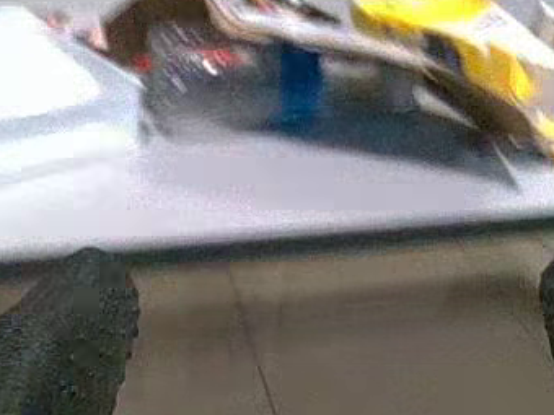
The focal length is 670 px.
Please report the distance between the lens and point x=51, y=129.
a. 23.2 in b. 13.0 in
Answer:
b
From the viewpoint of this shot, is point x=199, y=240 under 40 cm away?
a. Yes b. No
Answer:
a
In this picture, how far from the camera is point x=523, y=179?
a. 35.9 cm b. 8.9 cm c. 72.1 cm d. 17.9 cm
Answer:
a
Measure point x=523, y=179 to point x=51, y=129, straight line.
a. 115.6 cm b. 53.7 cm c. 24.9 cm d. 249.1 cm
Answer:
c
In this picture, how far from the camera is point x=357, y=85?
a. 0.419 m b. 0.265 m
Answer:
a
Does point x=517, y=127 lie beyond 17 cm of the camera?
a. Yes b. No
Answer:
a
